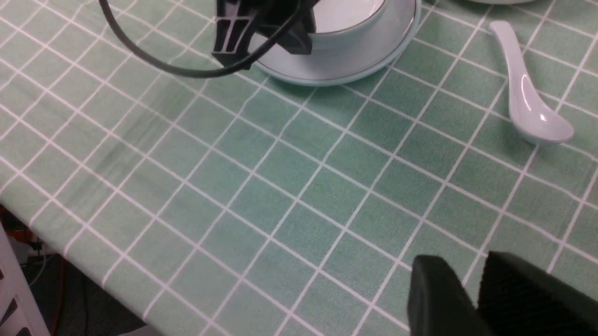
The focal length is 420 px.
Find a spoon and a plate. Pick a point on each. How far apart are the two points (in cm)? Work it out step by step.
Spoon: pixel (544, 129), depth ≈ 34.1 cm
Plate: pixel (339, 66), depth ≈ 39.2 cm
Gap across the image ≈ 17.3 cm
Depth gap = 39.2 - 34.1 = 5.1 cm
Straight-line distance = √(gap across the image² + depth gap²) = √(17.3² + 5.1²) = 18.0 cm
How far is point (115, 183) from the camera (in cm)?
38.9
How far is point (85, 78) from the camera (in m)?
0.440
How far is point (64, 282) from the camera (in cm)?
105.9
